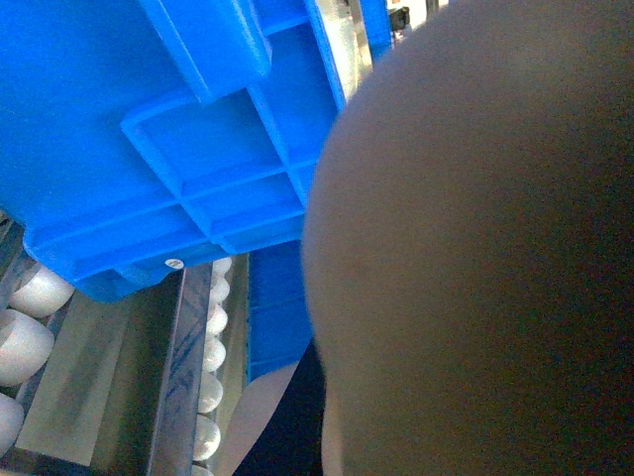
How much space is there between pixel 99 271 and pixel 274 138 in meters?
0.100

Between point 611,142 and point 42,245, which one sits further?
point 42,245

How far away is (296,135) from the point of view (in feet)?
0.464

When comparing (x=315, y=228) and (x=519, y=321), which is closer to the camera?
(x=519, y=321)

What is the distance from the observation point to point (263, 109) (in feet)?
0.420

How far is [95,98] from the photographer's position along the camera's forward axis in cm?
13.3

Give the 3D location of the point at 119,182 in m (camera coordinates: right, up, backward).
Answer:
(-0.075, 0.023, -0.143)

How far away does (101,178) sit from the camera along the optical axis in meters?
0.143

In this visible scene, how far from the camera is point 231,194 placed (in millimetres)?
151

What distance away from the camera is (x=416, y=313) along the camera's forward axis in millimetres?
52

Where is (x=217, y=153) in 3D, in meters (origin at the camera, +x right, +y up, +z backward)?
(-0.038, 0.032, -0.138)

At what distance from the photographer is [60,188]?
0.147 metres

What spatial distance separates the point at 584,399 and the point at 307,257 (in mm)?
44

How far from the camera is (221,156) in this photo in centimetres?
13.9

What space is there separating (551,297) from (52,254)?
179 mm

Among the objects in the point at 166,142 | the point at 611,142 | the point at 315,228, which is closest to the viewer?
the point at 611,142

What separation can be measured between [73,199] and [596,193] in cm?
16.2

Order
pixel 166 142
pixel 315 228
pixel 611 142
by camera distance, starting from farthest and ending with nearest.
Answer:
pixel 166 142 > pixel 315 228 > pixel 611 142

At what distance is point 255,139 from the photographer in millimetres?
139

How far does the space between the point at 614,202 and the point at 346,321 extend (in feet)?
0.121

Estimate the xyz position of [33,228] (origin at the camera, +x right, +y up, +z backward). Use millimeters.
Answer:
(-117, 7, -158)

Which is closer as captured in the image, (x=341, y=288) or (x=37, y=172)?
(x=341, y=288)

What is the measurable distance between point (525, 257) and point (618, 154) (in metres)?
0.014
